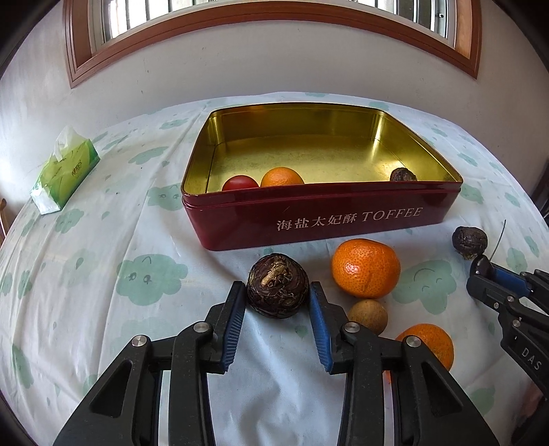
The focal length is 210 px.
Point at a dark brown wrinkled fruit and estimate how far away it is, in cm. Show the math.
Pixel: (277, 287)
Opposite edges: (250, 269), (302, 303)
Span in pixels = sqrt((302 - 250)**2 + (303 - 269)**2) = 62 px
Physical span ~ 3.5 cm
Depth = focal length * physical span / span in pixels = 210 * 3.5 / 62 = 11.9 cm
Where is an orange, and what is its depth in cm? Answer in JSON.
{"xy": [364, 267], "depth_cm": 10.4}
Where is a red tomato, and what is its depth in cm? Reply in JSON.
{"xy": [241, 182], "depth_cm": 15.8}
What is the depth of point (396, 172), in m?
0.177
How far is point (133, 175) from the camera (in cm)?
22.7
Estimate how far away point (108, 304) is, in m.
0.118
